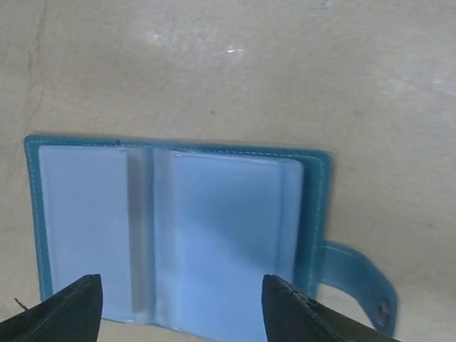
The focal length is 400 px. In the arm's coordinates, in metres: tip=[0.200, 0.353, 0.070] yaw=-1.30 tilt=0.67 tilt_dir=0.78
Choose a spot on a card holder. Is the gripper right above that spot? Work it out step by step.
Card holder: at (181, 218)
Going straight down, the gripper lands at: (216, 250)
Error right in the image ≈ -0.017 m
Error up in the image ≈ 0.014 m
Image right, in the arm's axes = (cos(yaw), sin(yaw)) = (cos(-1.30), sin(-1.30)) = (0.267, -0.964)
Image up, in the arm's axes = (-sin(yaw), cos(yaw)) = (0.964, 0.267)
Move = error right × image right + error up × image up = -0.017 × (0.267, -0.964) + 0.014 × (0.964, 0.267) = (0.009, 0.020) m
Goal = tip + move = (0.200, 0.353) + (0.009, 0.020) = (0.209, 0.373) m
Length of the move = √(0.009² + 0.020²) = 0.022 m
Lined up (within 0.02 m)? 0.022 ≥ 0.02, so no
